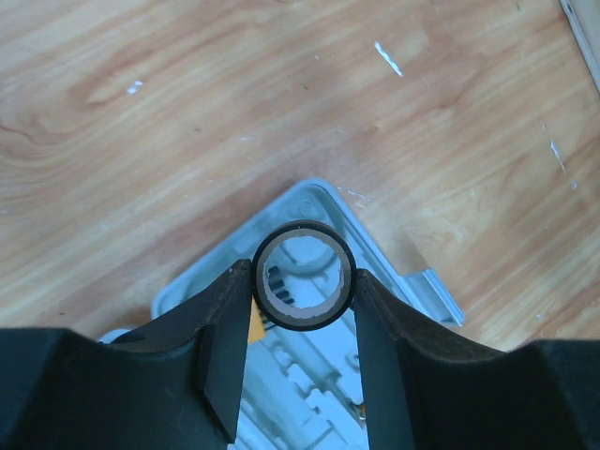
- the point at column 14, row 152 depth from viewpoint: 19.3 centimeters.
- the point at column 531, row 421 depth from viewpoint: 3.8 centimeters.
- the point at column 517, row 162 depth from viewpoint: 26.0 centimeters.
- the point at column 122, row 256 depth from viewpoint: 20.7 centimeters.
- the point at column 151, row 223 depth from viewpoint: 21.0 centimeters.
